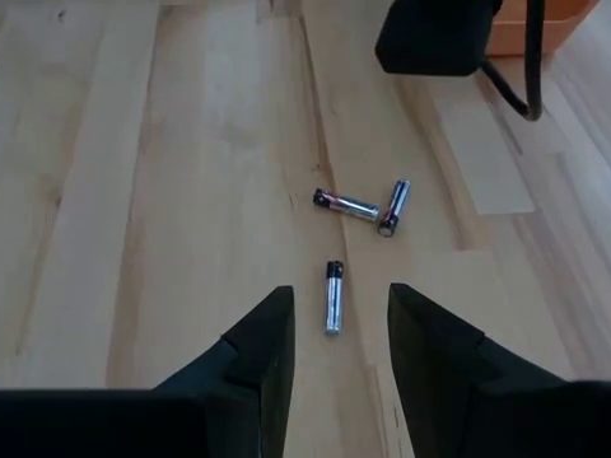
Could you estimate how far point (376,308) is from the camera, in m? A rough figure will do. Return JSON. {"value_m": 0.24}
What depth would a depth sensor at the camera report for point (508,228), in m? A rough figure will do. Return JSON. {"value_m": 0.28}
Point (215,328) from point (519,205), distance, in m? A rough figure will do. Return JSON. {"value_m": 0.22}
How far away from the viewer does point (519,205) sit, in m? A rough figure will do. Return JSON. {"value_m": 0.29}
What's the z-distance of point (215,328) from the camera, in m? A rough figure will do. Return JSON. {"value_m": 0.23}
